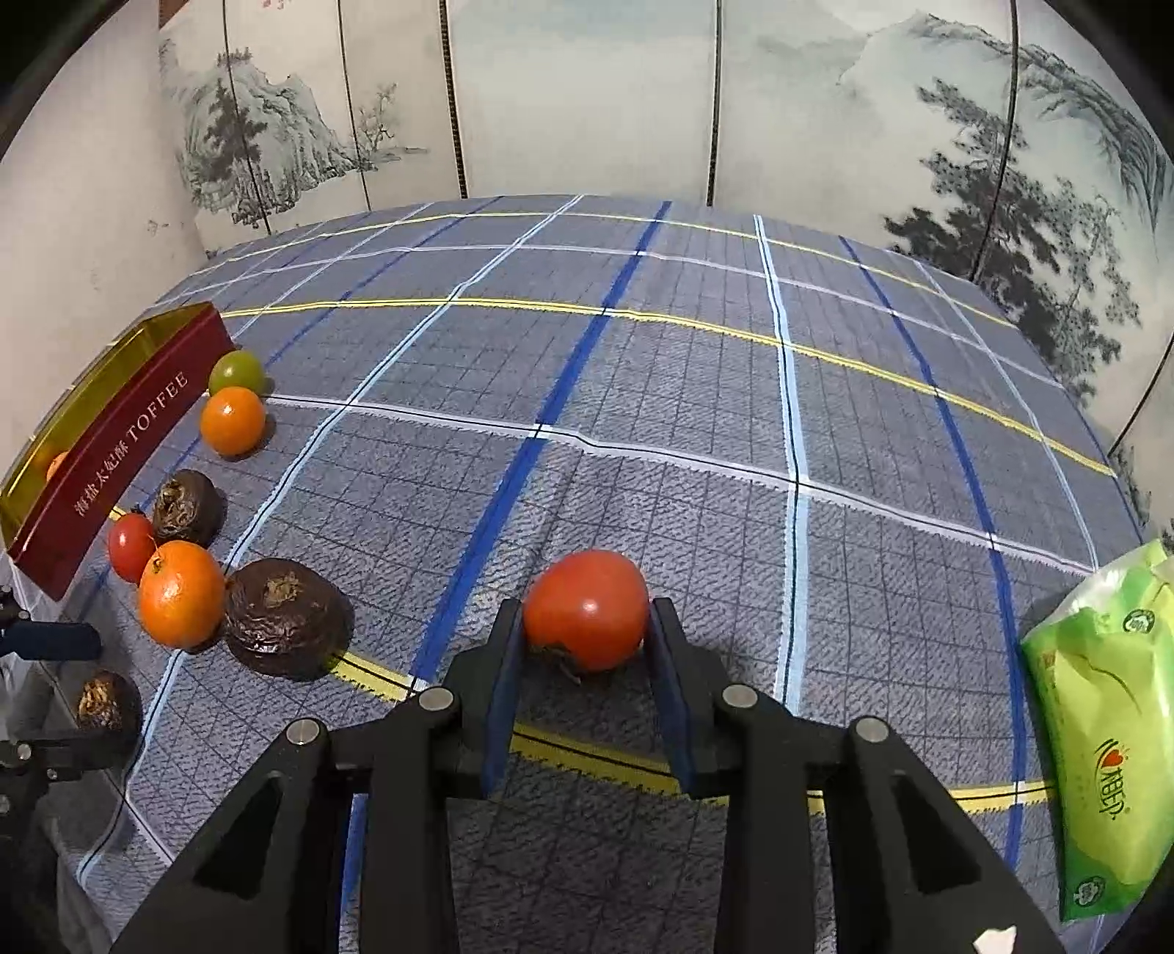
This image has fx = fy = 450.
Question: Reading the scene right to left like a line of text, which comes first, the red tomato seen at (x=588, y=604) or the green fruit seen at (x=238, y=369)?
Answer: The red tomato.

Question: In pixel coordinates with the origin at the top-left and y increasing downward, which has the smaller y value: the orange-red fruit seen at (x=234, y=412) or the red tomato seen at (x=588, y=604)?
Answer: The orange-red fruit.

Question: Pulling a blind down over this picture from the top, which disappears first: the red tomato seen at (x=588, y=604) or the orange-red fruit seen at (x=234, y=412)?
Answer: The orange-red fruit.

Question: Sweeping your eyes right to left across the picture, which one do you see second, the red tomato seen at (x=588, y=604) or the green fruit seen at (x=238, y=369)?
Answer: The green fruit.

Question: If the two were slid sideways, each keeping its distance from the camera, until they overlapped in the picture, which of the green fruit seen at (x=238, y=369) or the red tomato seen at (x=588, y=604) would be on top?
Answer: The red tomato.

